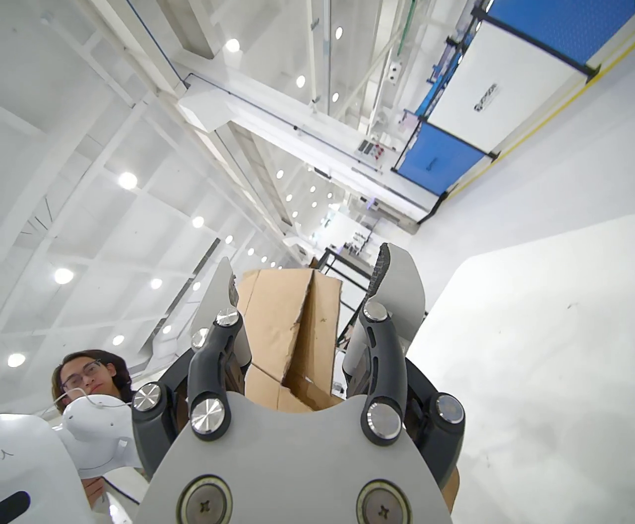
How far back from the lens is the point at (491, 140) (cm)? Use a full sentence. From the look of it, the point at (491, 140) is 271 cm from the camera.
what is distance of the point at (421, 338) to the camera
Report lengths in cm. Use a full sentence. The range from the camera to the point at (421, 338) is 61 cm.
From the camera's point of view, is the point at (424, 214) more than 180 cm away? Yes.
In three-dimensional space, how far apart are the point at (421, 338) and the point at (113, 232) (cm)? Use a full sentence. From the point at (421, 338) to the point at (113, 232) it is 401 cm.
Find the distance between the point at (113, 232) and the camera. Report lengths in cm. Use a full sentence. In camera coordinates, the point at (113, 232) has a depth of 332 cm.
what depth is the point at (111, 194) at
Report lengths in cm. Use a full sentence. Relative to the camera, the point at (111, 194) sits at a depth of 310 cm.
I'd like to know the distance between the point at (69, 294) and the point at (540, 382). Report lengths in cm. Use a full sentence. The point at (69, 294) and the point at (540, 382) sit about 444 cm from each other.
